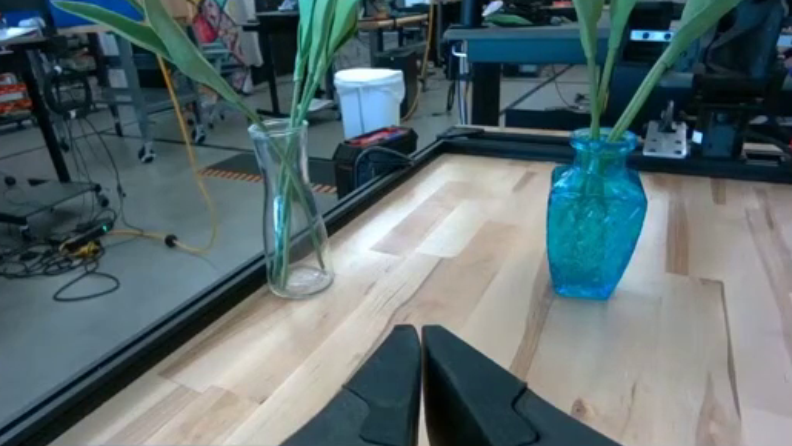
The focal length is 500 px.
Q: Which is at less depth: the green leaf at pixel (136, 31) or the blue vase at pixel (597, 200)?
A: The green leaf
Q: What is the length of the blue vase at pixel (597, 200) at its widest or tallest, whichever is longer in centimetres?
A: About 12.8 centimetres
